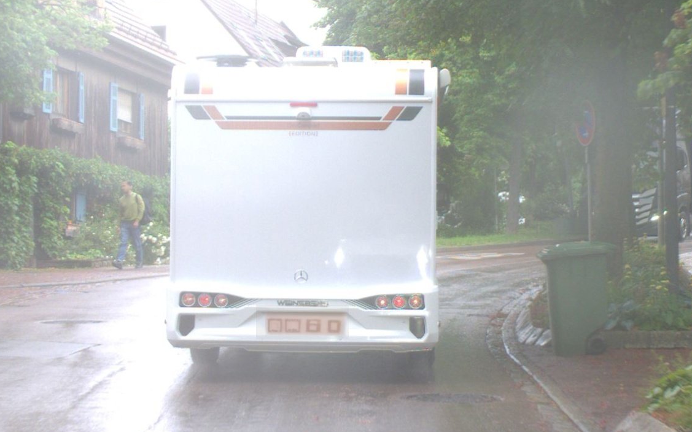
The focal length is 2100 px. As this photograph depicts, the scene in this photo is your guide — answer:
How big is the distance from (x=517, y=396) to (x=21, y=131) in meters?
28.2

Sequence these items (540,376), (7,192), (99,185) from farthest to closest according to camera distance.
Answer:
(99,185), (7,192), (540,376)

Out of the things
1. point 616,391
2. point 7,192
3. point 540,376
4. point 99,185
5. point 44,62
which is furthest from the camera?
point 99,185

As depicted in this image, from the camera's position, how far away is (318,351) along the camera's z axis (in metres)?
16.9

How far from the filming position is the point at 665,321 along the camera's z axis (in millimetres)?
20941

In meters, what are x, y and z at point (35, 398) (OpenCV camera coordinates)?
(-2.30, 1.34, 15.54)

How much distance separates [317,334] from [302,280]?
0.46 meters

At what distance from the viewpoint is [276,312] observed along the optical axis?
16857 mm

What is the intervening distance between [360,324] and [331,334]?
248mm

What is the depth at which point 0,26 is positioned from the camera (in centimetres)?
3457

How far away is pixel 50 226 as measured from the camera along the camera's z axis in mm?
43717

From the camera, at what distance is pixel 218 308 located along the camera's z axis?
665 inches

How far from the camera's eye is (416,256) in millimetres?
16907

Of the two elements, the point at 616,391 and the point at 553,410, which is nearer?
the point at 553,410

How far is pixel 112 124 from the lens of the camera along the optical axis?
4877 cm

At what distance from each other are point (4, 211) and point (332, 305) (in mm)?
26370

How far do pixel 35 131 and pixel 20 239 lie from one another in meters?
2.66

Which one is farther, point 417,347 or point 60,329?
point 60,329

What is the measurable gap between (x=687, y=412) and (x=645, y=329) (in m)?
7.86

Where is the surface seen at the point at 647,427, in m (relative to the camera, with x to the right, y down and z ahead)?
(1.88, 1.32, 13.18)

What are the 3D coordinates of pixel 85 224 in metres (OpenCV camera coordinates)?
(-5.71, 0.20, 45.96)

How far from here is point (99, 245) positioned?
45.6m

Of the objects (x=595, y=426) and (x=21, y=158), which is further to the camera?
(x=21, y=158)
